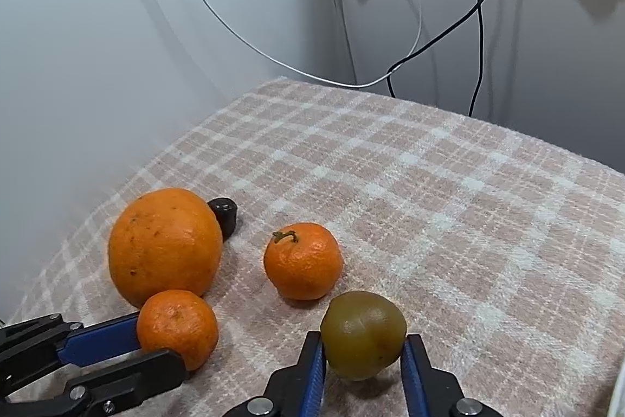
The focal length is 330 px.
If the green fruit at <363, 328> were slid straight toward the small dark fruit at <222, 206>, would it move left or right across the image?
left
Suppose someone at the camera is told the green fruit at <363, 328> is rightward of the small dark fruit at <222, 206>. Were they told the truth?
yes
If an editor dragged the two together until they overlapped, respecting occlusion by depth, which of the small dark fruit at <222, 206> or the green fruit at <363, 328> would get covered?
the small dark fruit
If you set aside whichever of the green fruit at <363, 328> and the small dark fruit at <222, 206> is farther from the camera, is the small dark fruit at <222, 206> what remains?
no
